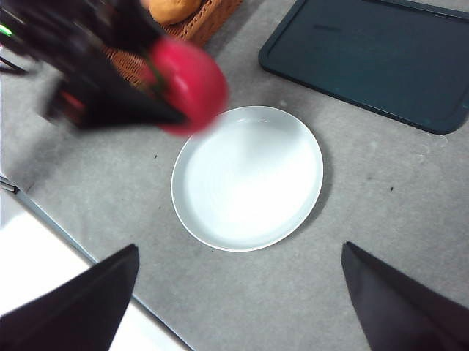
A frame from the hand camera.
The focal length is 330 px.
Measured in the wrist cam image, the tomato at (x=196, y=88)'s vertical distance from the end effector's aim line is 4.4 centimeters up.
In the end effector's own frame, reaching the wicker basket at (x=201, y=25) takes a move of 5.6 centimeters left, 9.9 centimeters up and 41.2 centimeters forward.
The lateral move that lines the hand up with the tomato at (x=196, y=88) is 3.2 centimeters left.
